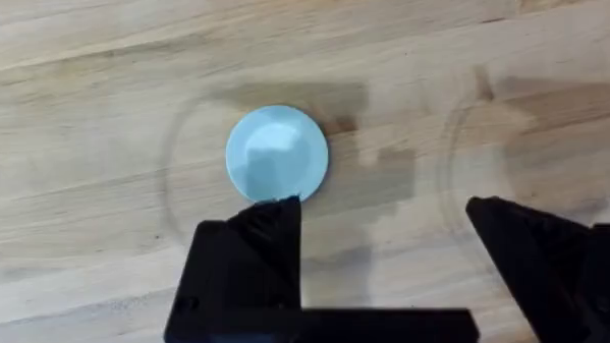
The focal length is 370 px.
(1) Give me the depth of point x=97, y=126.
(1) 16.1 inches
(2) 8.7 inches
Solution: 1
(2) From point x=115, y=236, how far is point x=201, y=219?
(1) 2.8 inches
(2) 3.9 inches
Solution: 2
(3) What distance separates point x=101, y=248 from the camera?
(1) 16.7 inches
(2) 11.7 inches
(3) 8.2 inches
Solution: 1
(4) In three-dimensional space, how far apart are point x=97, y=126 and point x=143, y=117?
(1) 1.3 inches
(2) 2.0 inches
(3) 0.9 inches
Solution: 2
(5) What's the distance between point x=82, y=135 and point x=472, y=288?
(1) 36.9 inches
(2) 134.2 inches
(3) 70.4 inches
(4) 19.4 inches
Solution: 4
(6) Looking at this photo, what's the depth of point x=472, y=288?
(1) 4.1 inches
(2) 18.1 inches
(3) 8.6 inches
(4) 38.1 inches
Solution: 2
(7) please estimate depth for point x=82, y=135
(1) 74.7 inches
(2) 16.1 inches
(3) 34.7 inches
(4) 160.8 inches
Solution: 2
